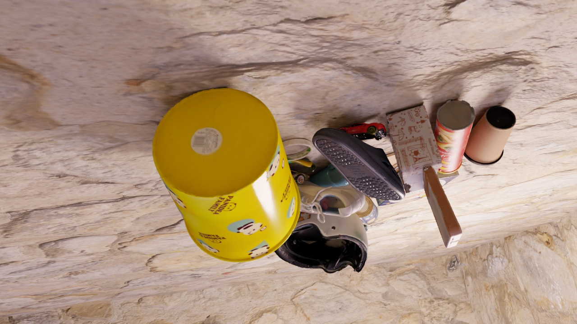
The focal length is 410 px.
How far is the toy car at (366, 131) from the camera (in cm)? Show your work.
Edge pixels: (339, 129), (386, 129)
Real span across the line of sight ≈ 9.3 cm
Span in the image = 386 − 339 = 47 px
Depth = focal length × real span / span in the image = 410 × 9.3 / 47 = 81.1 cm
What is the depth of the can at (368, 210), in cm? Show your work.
Edge pixels: (373, 202), (362, 221)
Real span across the line of sight ≈ 7.4 cm
Span in the image = √((373 − 362)² + (221 − 202)²) = 22 px
Depth = focal length × real span / span in the image = 410 × 7.4 / 22 = 137.9 cm
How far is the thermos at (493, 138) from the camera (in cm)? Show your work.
Edge pixels: (501, 106), (476, 164)
Real span across the line of sight ≈ 13.9 cm
Span in the image = √((501 − 476)² + (164 − 106)²) = 63 px
Depth = focal length × real span / span in the image = 410 × 13.9 / 63 = 90.5 cm
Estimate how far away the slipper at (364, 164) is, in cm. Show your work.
Edge pixels: (328, 127), (395, 200)
Real span across the line of sight ≈ 19.8 cm
Span in the image = √((395 − 328)² + (200 − 127)²) = 99 px
Depth = focal length × real span / span in the image = 410 × 19.8 / 99 = 82.0 cm
